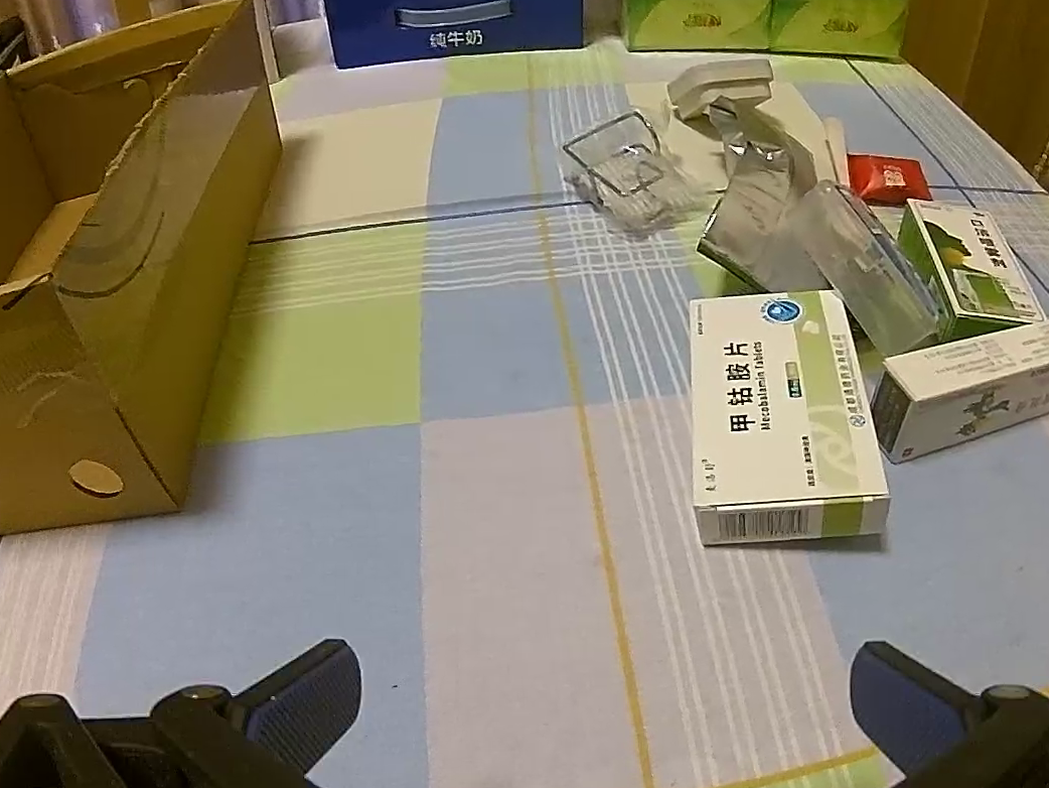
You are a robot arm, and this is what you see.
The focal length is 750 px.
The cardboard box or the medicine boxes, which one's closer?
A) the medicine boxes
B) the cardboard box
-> B
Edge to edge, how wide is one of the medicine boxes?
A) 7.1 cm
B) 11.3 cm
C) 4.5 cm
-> A
